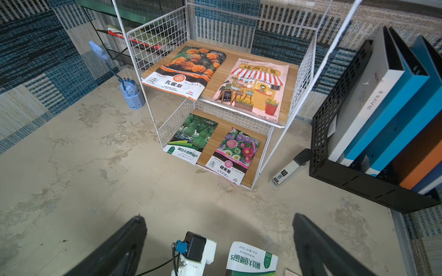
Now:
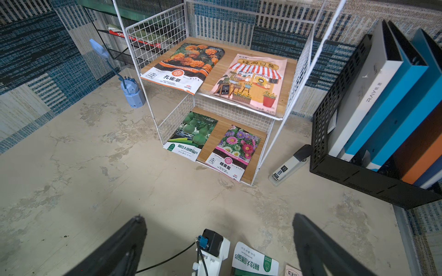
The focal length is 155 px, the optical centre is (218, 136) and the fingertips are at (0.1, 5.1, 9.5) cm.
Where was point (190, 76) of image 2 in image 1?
[192, 82]
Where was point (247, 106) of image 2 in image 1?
[249, 114]
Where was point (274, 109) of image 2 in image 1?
[277, 117]
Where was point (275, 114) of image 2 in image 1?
[277, 122]
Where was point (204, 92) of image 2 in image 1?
[205, 98]
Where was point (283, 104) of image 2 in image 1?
[285, 112]
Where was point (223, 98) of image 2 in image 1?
[225, 105]
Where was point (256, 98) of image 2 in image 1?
[258, 105]
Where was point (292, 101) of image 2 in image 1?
[295, 109]
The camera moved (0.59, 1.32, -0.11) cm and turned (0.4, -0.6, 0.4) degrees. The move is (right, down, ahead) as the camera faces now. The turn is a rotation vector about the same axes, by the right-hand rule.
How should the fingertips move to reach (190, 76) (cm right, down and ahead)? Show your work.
Match in image 1: (192, 82)
Lens distortion: small
Corrected for the turn = (192, 82) rotated by (-0.4, 0.6, -0.4) degrees = (193, 83)
Parallax in y = 83 - 76 = 7 px, too small to triangulate
Depth ~ 29.9 cm
Right of the camera ~ -5.3 cm
Down from the camera ~ -10.8 cm
Offset = (right, down, depth) - fingertips = (-5.3, -10.8, 29.9) - (0.1, 5.1, 9.5) = (-5.4, -15.9, 20.4) cm
Between the fingers? no
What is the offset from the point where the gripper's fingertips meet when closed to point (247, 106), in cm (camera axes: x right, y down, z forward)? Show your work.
Match in image 1: (249, 114)
Lens distortion: small
Corrected for the turn = (249, 114) rotated by (-0.4, 0.6, -0.4) degrees = (251, 115)
Parallax in y = 115 - 106 = 9 px, too small to triangulate
Depth ~ 25.9 cm
Right of the camera ~ 4.9 cm
Down from the camera ~ -4.7 cm
Offset = (right, down, depth) - fingertips = (4.9, -4.7, 25.9) - (0.1, 5.1, 9.5) = (4.8, -9.8, 16.4) cm
Between the fingers? no
